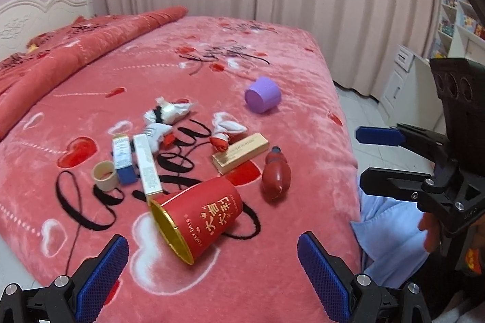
closer one? the tan box at <252, 145> / the red paper cup at <192, 217>
red paper cup
how far away is the purple cup at <262, 96> from the camera in this shot
Answer in cm. Just the number.
35.7
Actual length of the red paper cup at <192, 217>, please. Answer in cm. Just the number.
9.6
Let me check the distance from the purple cup at <262, 96> to the red paper cup at <192, 217>. Answer in cm. Just the number.
27.6
Does the tan box at <252, 145> surpass 7.3 centimetres in width?
no
